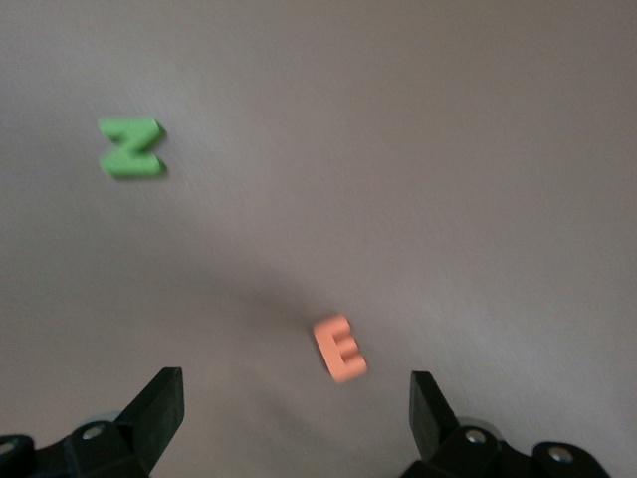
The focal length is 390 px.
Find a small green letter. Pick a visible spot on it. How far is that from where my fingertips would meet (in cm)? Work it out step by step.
Where the fingertips would meet: pixel (297, 389), depth ≈ 16.4 cm
Small green letter: pixel (133, 134), depth ≈ 20.8 cm
Ahead = object depth − fingertip depth = 20.8 − 16.4 = 4.4 cm
Right of the fingertips ≈ -9.2 cm
Down from the fingertips ≈ -12.1 cm
Distance = √(ahead² + right² + down²) = √(4.4² + (-9.2)² + (-12.1)²) = 15.8 cm
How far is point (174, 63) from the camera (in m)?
0.216
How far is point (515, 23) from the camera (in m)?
0.228
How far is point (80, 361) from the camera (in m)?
0.209
